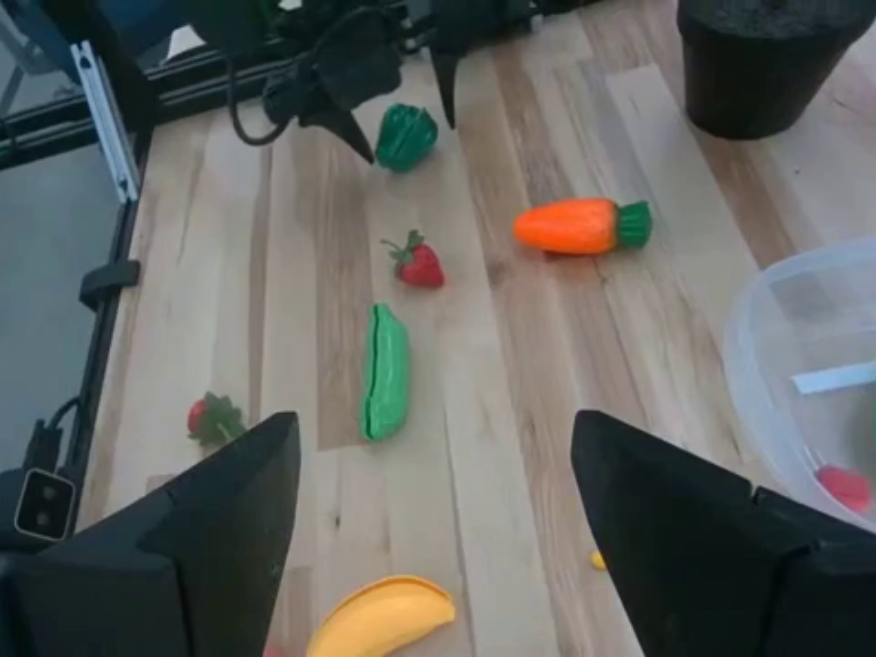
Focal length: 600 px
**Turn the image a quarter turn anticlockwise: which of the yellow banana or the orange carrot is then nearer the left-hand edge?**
the orange carrot

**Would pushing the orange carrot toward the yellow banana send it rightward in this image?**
no

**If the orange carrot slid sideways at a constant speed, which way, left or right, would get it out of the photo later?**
left

